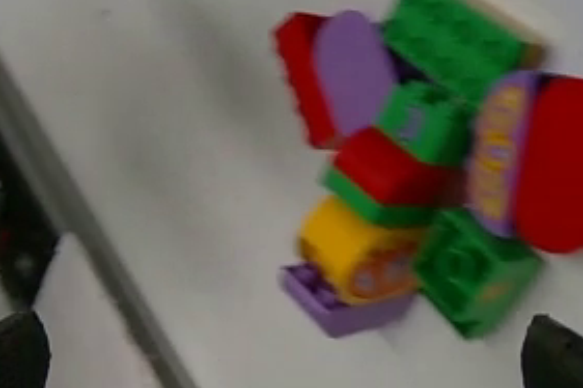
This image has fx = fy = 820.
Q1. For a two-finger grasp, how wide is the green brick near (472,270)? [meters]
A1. 0.045m.

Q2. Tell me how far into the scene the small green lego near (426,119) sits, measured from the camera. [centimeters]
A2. 31.6cm.

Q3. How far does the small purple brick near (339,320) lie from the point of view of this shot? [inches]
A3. 13.6in.

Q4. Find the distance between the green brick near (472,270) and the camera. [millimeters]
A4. 312mm.

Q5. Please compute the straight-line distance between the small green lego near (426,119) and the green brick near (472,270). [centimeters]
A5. 6.1cm.

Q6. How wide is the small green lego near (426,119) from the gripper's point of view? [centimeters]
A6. 3.6cm.

